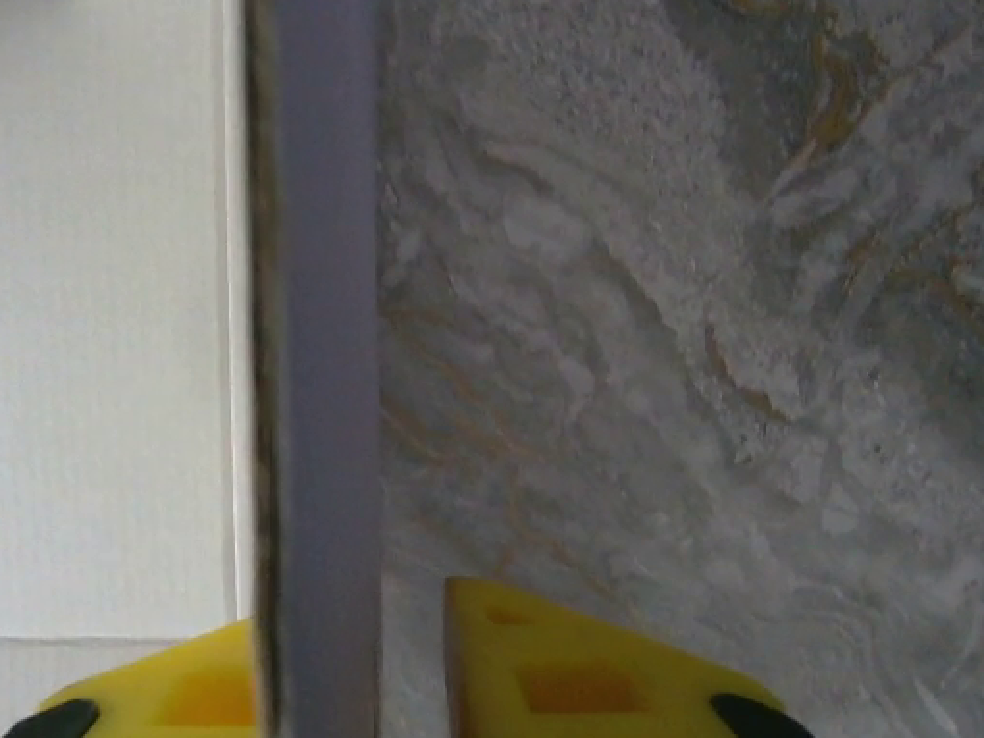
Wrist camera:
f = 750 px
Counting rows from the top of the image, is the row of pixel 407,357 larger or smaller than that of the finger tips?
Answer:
smaller
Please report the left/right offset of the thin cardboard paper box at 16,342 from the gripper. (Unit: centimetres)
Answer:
left by 11 centimetres
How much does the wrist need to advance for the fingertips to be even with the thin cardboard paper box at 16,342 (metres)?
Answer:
about 0.12 metres
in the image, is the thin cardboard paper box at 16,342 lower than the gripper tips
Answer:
no
